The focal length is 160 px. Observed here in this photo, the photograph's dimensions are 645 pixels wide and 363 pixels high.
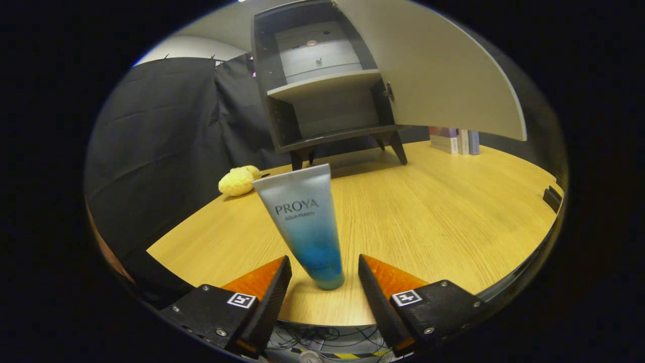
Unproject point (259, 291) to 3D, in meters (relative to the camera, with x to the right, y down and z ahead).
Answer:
(-0.044, 0.077, 0.080)

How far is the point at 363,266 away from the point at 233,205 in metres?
0.454

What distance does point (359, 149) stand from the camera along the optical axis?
0.812m

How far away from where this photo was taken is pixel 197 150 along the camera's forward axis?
769 mm

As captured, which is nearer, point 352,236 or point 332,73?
point 352,236

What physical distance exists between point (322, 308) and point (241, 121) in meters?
1.138

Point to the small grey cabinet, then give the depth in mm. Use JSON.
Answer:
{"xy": [322, 91], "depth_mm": 464}

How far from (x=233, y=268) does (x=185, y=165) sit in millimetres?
923

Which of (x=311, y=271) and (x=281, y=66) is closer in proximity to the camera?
(x=311, y=271)

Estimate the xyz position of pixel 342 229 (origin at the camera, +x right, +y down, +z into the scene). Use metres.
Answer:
(0.023, 0.069, 0.234)

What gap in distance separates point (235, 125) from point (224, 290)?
1132mm

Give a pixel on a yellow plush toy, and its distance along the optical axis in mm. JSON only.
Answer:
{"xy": [238, 181], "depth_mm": 483}

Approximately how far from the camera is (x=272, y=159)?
0.975 metres

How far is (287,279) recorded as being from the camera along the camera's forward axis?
0.417 feet

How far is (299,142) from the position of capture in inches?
16.63

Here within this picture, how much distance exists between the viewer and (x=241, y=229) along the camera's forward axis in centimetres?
29.4

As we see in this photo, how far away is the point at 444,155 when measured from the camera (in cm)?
45.0

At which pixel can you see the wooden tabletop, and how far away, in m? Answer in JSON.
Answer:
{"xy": [428, 212], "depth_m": 0.216}

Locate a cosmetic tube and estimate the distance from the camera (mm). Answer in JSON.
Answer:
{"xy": [307, 227], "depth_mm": 95}

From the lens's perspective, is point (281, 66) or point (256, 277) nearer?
point (256, 277)

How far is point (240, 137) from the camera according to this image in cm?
93.3
